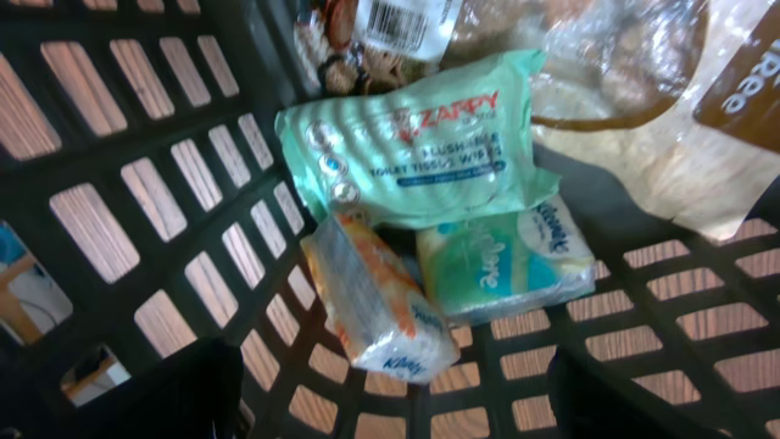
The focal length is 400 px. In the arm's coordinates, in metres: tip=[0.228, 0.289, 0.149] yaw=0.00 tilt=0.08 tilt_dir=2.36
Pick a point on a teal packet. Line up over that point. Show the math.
Teal packet: pixel (410, 157)
Going straight down, the gripper lands at: (403, 207)
Error right in the image ≈ 0.003 m
Error up in the image ≈ 0.026 m
Image right, in the arm's axes = (cos(yaw), sin(yaw)) = (cos(0.00), sin(0.00)) = (1.000, 0.000)
Image up, in the arm's axes = (-sin(yaw), cos(yaw)) = (0.000, 1.000)
Move = error right * image right + error up * image up = 0.003 * (1.000, 0.000) + 0.026 * (0.000, 1.000) = (0.003, 0.026) m
Goal = tip + move = (0.228, 0.289) + (0.003, 0.026) = (0.231, 0.315) m
Length of the move = sqrt(0.003^2 + 0.026^2) = 0.026 m
Lined up to begin with (within 0.02 m)? 0.026 >= 0.02, so no
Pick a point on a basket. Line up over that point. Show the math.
Basket: pixel (131, 262)
Going straight down, the gripper lands at: (403, 207)
Error right in the image ≈ -0.074 m
Error up in the image ≈ 0.014 m, ignoring height (the point only appears below the landing spot because of the viewpoint)
Image right, in the arm's axes = (cos(yaw), sin(yaw)) = (cos(0.00), sin(0.00)) = (1.000, 0.000)
Image up, in the arm's axes = (-sin(yaw), cos(yaw)) = (0.000, 1.000)
Move = error right * image right + error up * image up = -0.074 * (1.000, 0.000) + 0.014 * (0.000, 1.000) = (-0.074, 0.014) m
Goal = tip + move = (0.228, 0.289) + (-0.074, 0.014) = (0.154, 0.303) m
Length of the move = sqrt((-0.074)^2 + 0.014^2) = 0.075 m
Lined up to begin with (within 0.02 m)? 0.075 >= 0.02, so no
